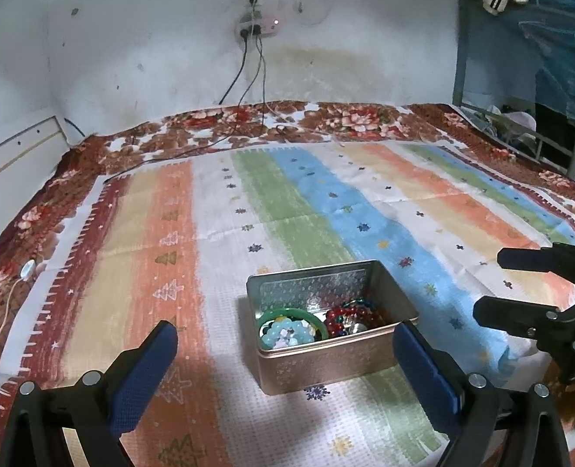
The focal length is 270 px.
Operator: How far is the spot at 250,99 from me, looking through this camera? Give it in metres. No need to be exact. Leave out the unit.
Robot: 1.10
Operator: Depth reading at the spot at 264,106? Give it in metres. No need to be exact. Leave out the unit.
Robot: 1.08
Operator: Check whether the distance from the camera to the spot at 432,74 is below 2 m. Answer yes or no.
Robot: yes
